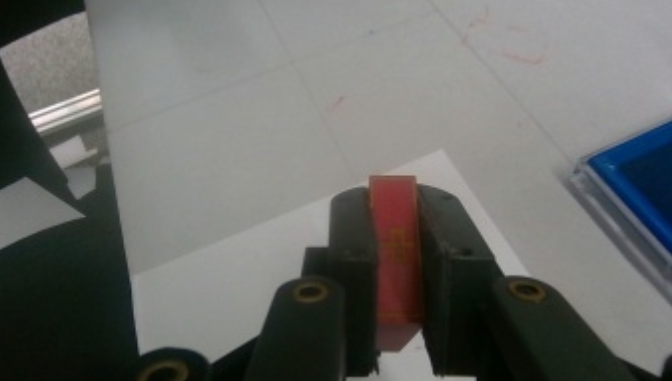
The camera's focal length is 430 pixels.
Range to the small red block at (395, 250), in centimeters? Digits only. 9
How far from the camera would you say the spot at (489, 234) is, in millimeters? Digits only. 178
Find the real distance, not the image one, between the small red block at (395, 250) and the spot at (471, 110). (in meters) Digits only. 0.14
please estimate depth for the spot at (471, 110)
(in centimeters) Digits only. 21
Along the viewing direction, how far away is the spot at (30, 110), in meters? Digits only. 1.24
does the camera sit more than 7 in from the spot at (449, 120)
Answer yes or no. Yes
